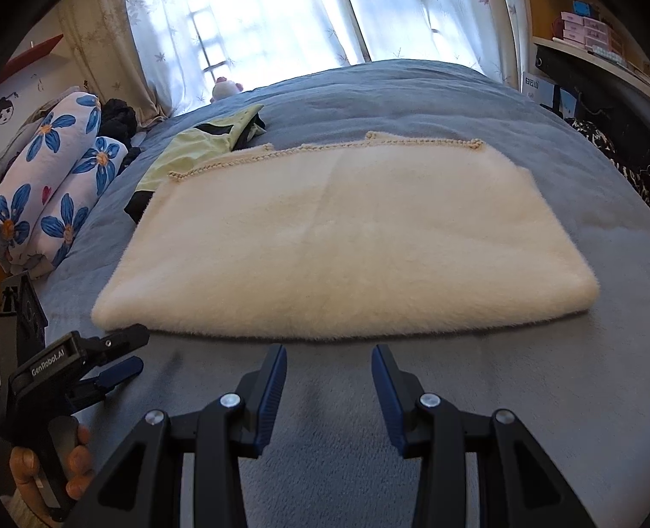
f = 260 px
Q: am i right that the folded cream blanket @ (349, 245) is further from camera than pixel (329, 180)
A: no
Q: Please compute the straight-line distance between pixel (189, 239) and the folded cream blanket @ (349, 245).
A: Looks like 18.2 centimeters.
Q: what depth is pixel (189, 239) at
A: Approximately 26.2 centimeters.
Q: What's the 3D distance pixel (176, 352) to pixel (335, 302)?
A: Straight line: 15.9 centimeters.
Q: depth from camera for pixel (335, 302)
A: Looks like 17.4 centimeters.
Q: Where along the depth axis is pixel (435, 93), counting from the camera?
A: Estimated at 52.4 centimeters.
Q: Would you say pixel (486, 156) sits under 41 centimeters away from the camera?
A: yes
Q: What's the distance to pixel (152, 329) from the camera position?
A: Around 21.5 centimeters.
